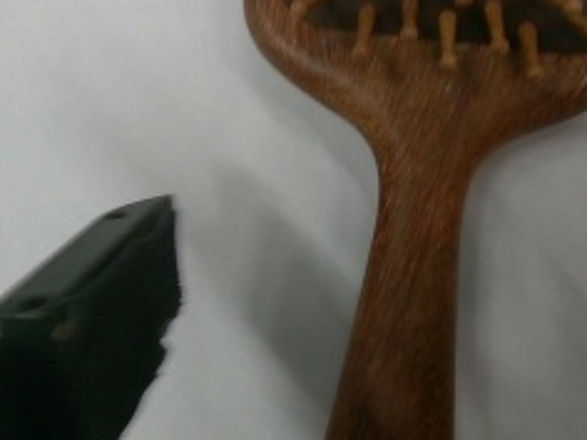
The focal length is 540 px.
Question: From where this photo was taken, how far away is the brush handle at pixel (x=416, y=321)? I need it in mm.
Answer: I'd say 103 mm.

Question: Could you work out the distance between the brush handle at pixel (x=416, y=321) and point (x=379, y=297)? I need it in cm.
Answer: Roughly 0.9 cm.

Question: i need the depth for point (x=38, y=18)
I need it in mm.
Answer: Depth: 127 mm.

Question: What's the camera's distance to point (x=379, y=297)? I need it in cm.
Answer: Point (x=379, y=297) sits about 10.5 cm away.

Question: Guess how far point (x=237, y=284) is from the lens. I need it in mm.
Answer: That's 124 mm.

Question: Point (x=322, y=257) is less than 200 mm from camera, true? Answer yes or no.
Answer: Yes

